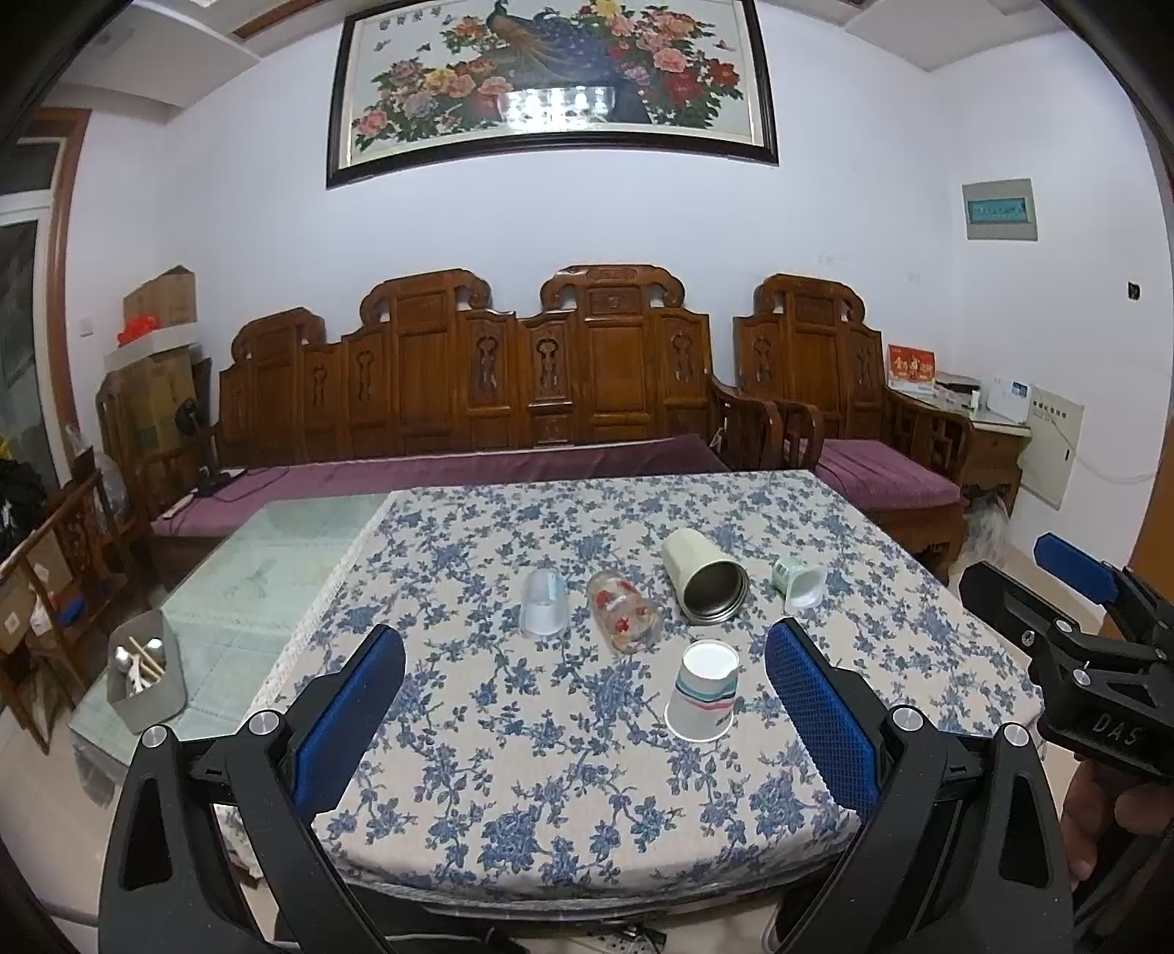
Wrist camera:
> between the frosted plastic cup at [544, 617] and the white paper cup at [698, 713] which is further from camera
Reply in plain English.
The frosted plastic cup, it's more distant.
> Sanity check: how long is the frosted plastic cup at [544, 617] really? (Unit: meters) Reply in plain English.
About 0.089m, I think.
